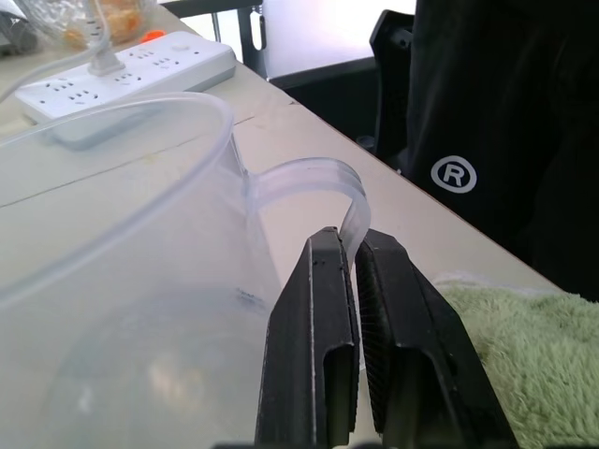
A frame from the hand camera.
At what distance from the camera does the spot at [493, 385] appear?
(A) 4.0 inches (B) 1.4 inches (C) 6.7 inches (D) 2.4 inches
A
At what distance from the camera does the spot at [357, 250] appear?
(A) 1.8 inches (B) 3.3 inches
B
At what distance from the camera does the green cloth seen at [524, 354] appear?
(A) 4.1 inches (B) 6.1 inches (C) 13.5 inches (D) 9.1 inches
A
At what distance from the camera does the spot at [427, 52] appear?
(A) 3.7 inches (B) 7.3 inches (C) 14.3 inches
C
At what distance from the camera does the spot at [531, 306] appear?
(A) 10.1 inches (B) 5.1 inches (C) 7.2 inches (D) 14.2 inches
B
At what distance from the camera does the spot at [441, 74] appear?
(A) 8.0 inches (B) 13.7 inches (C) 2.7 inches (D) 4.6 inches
B
